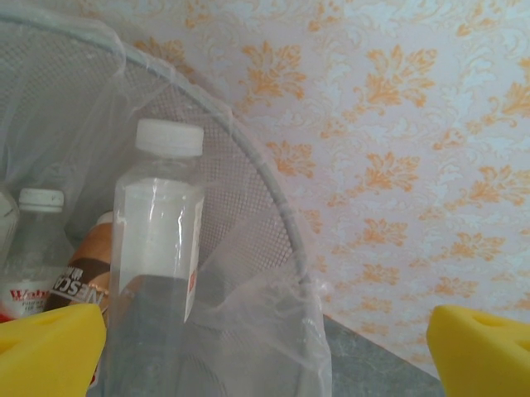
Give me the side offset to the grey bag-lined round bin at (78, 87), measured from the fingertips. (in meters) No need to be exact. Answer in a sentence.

Seen from the wrist camera, the grey bag-lined round bin at (78, 87) is offset from the fingertips by 0.11 meters to the left.

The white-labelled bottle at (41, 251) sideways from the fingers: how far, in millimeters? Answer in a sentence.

Compared with the fingertips, the white-labelled bottle at (41, 251) sits off to the side by 181 millimeters to the left.

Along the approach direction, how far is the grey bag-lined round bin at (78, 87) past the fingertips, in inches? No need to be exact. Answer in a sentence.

Only counting the approach direction, the grey bag-lined round bin at (78, 87) is forward of the fingertip plane by 5 inches.

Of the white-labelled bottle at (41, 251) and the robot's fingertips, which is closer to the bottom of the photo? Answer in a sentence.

The robot's fingertips are nearer the bottom of the photo than the white-labelled bottle at (41, 251).

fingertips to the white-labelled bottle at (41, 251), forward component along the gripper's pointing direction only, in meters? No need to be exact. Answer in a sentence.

Looking down the gripper's axis, the fingertips are behind the white-labelled bottle at (41, 251) by 0.15 meters.

